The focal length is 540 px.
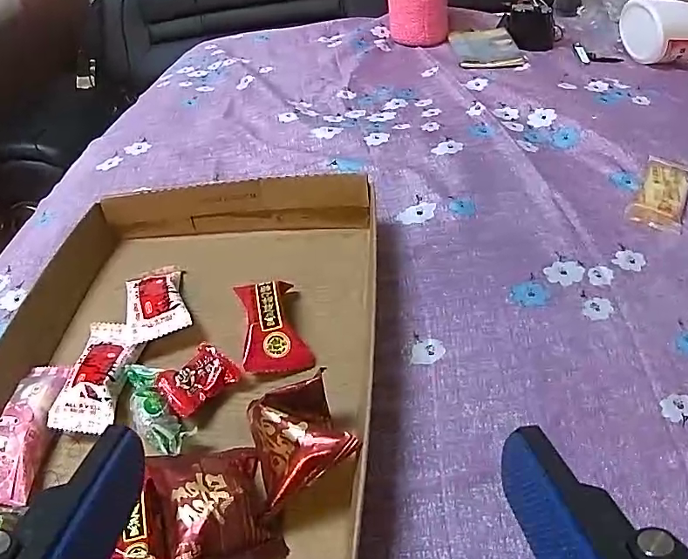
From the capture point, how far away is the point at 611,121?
451mm

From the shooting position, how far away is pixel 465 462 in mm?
229

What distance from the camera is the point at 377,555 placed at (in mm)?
200

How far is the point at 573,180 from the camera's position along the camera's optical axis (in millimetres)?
385

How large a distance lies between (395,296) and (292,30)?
0.582 m

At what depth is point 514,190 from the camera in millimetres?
382

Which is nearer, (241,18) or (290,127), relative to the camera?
(290,127)

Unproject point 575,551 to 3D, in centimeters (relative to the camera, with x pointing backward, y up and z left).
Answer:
(-7.4, -4.4, -3.9)

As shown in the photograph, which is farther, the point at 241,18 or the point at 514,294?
the point at 241,18

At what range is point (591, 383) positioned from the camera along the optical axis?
252mm

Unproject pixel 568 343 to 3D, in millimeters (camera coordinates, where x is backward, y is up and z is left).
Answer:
(-274, -34, -123)

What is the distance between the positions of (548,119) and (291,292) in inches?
11.30

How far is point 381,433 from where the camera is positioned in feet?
0.808

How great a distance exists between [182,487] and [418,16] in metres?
0.614

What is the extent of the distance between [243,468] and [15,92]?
5.103 ft

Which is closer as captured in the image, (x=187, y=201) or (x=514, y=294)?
(x=514, y=294)

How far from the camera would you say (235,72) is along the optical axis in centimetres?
62.3

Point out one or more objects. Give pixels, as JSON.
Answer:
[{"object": "cardboard tray", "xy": [359, 363]}]
